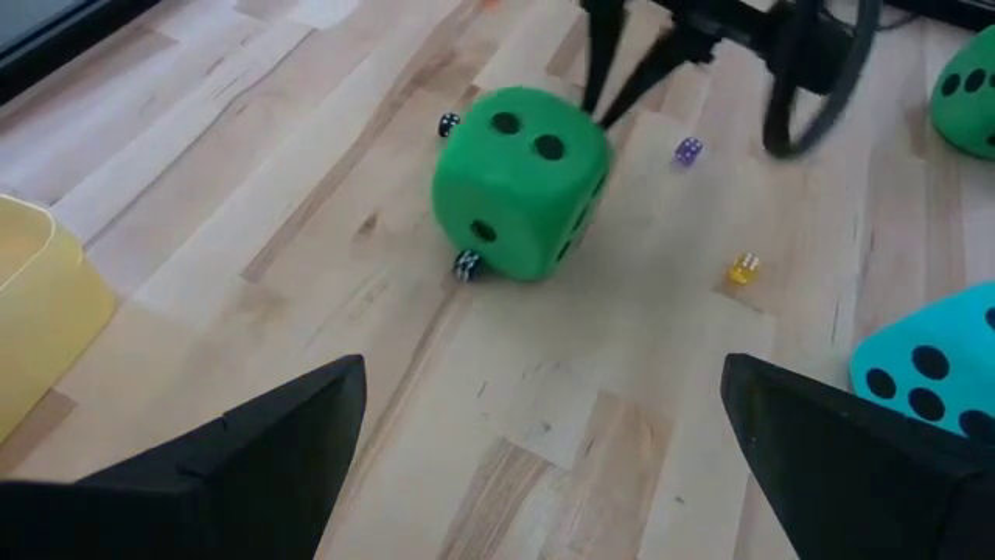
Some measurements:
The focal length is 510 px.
[request] Suppose someone mistakenly exchanged the positions of the bright green die located at column 526, row 154 and the teal die located at column 924, row 360. Would the teal die located at column 924, row 360 end up on the left or right of the bright green die located at column 526, row 154 from this camera's view?
[reply] left
[request] To pass between the bright green die located at column 526, row 154 and the teal die located at column 924, row 360 without going around either, which side of the teal die located at column 924, row 360 should the fingers skim past, right or left?
[reply] left
